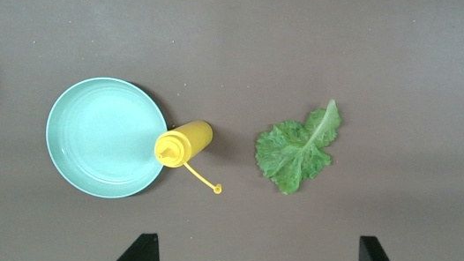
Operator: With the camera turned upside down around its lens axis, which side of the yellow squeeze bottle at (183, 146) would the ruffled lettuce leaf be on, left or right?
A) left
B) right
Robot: A) left
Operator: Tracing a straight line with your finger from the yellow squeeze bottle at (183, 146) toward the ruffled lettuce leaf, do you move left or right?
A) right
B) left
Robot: A) right
